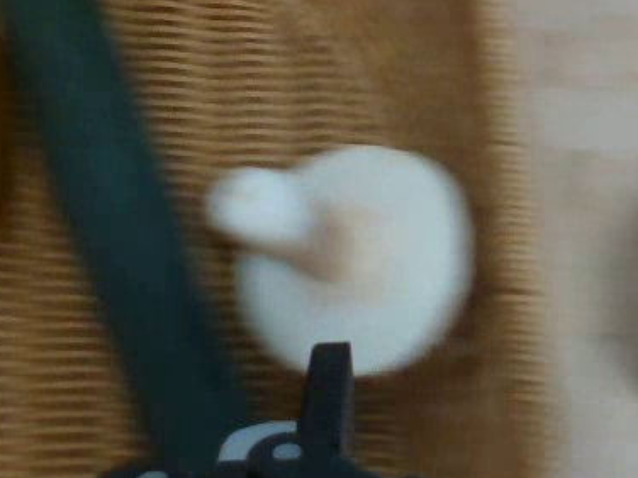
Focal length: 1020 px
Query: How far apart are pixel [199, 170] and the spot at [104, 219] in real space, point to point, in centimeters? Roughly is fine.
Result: 5 cm.
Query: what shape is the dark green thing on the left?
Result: it's long, narrow and mostly straight, like a strip.
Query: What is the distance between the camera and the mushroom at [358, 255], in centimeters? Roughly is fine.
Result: 31 cm.
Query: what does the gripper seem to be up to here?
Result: it looks like it's handling an item in a woven basket, either picking it up or placing it.
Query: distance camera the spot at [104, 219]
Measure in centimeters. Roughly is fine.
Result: 33 cm.
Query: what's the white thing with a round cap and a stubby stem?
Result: it looks like a mushroom.
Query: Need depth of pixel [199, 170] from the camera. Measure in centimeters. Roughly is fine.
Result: 37 cm.
